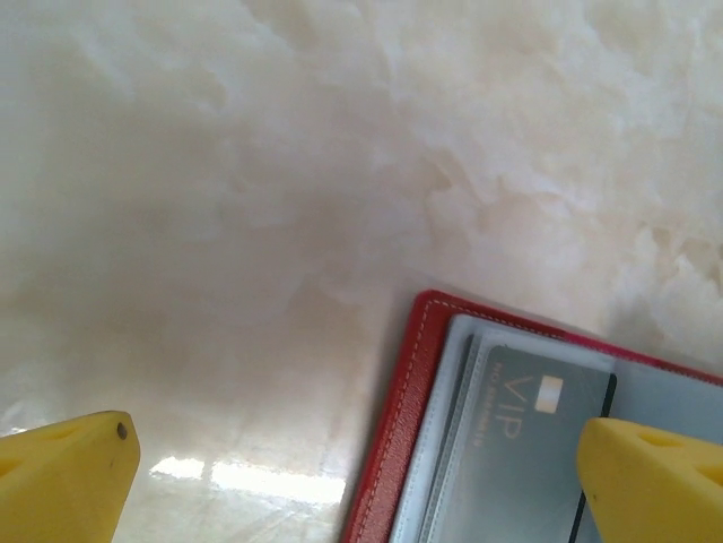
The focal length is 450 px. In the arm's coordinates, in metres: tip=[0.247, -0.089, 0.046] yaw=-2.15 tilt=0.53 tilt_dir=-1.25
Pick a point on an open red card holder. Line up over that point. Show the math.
Open red card holder: pixel (395, 407)
Where the gripper would land: (314, 389)
Error right in the picture ≈ 0.024 m
Error up in the picture ≈ -0.007 m
Picture right, in the arm's axes = (cos(yaw), sin(yaw)) = (cos(-2.15), sin(-2.15)) = (-0.547, -0.837)
Picture up, in the arm's axes = (-sin(yaw), cos(yaw)) = (0.837, -0.547)
Move = error right · picture right + error up · picture up = 0.024 · (-0.547, -0.837) + (-0.007) · (0.837, -0.547) = (-0.019, -0.016) m
New position = tip + move = (0.247, -0.089) + (-0.019, -0.016) = (0.228, -0.105) m
Distance to move = √((-0.019)² + (-0.016)²) = 0.025 m
Lined up before the move (within 0.02 m)? 0.025 ≥ 0.02, so no
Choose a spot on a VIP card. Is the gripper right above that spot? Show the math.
VIP card: pixel (531, 436)
Where the gripper would land: (314, 389)
Error right in the picture ≈ 0.071 m
Error up in the picture ≈ -0.021 m
Picture right, in the arm's axes = (cos(yaw), sin(yaw)) = (cos(-2.15), sin(-2.15)) = (-0.547, -0.837)
Picture up, in the arm's axes = (-sin(yaw), cos(yaw)) = (0.837, -0.547)
Move = error right · picture right + error up · picture up = 0.071 · (-0.547, -0.837) + (-0.021) · (0.837, -0.547) = (-0.056, -0.048) m
New position = tip + move = (0.247, -0.089) + (-0.056, -0.048) = (0.191, -0.137) m
Distance to move = √((-0.056)² + (-0.048)²) = 0.074 m
Lined up (within 0.02 m)? 0.074 ≥ 0.02, so no
